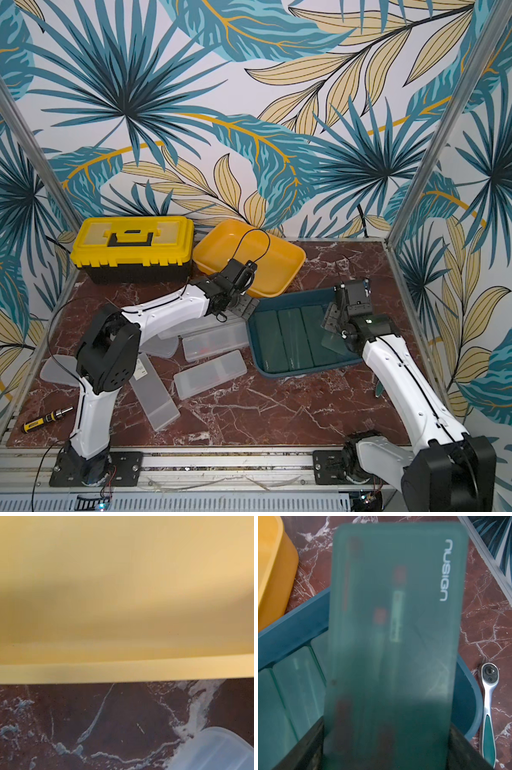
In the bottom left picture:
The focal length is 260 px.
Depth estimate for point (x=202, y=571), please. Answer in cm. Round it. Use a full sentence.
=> From the viewpoint of this photo, point (x=202, y=571) is 17 centimeters away.
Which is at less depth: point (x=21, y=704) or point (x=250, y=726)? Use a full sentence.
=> Comparing how far point (x=21, y=704) and point (x=250, y=726) are from the camera, the nearer is point (x=250, y=726).
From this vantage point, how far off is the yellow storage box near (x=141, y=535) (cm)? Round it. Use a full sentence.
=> The photo places the yellow storage box near (x=141, y=535) at a depth of 19 centimeters.
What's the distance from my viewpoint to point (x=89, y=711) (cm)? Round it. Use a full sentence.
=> In this image, the depth of point (x=89, y=711) is roughly 19 centimeters.
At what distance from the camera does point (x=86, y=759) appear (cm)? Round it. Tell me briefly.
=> The z-distance from the camera to point (x=86, y=759) is 19 centimeters.
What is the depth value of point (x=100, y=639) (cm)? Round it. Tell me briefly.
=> Point (x=100, y=639) is at a depth of 19 centimeters.
